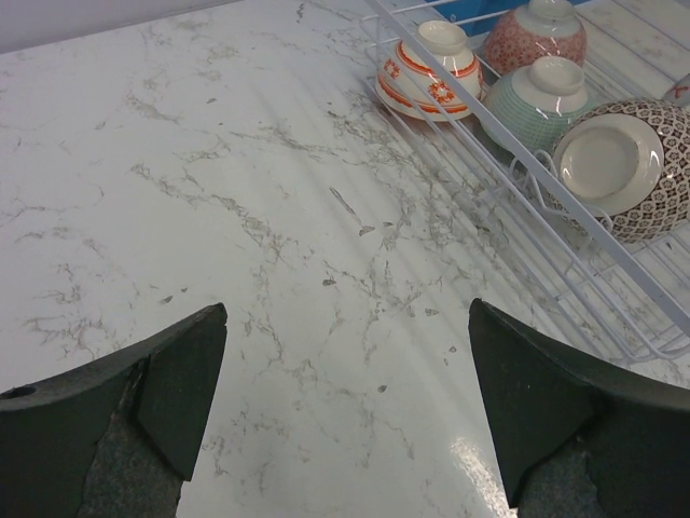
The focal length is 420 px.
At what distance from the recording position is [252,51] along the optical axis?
0.498m

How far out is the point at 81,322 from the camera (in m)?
0.311

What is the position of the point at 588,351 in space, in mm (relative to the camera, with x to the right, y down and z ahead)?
(187, 72, 331)

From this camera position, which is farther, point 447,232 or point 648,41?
point 648,41

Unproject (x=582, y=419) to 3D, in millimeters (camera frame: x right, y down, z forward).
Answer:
(42, 29, 77)

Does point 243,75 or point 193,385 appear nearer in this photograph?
point 193,385

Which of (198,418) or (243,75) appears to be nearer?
(198,418)

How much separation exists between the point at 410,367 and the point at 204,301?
16.5 centimetres

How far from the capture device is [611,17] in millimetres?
605

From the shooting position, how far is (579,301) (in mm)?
354

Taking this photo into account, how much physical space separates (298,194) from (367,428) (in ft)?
0.693

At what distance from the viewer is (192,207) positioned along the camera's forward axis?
37.3 cm

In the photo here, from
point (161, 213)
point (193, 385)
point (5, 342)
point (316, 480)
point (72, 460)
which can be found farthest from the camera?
point (161, 213)

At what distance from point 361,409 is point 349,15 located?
499 millimetres

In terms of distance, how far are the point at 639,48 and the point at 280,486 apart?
68.5cm

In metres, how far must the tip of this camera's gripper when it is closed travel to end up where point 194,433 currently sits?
0.061

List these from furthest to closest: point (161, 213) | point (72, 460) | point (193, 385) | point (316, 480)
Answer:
point (161, 213) > point (316, 480) > point (193, 385) > point (72, 460)

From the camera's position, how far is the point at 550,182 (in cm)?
26.8

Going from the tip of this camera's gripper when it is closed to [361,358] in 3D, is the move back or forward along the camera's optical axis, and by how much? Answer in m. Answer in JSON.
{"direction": "forward", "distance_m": 0.164}

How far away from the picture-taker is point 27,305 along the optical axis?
12.36 inches

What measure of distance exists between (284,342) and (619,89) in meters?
0.509

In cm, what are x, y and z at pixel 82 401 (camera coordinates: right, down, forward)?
(-4.5, 2.4, 7.0)

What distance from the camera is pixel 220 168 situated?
0.399m

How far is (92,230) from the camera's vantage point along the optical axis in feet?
1.157

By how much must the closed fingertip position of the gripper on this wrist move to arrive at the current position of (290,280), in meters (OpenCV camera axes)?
(-0.047, -0.003, 0.194)

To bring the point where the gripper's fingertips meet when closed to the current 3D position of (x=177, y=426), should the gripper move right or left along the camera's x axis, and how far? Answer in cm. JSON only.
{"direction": "left", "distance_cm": 4.3}

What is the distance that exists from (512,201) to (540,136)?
2.50 inches
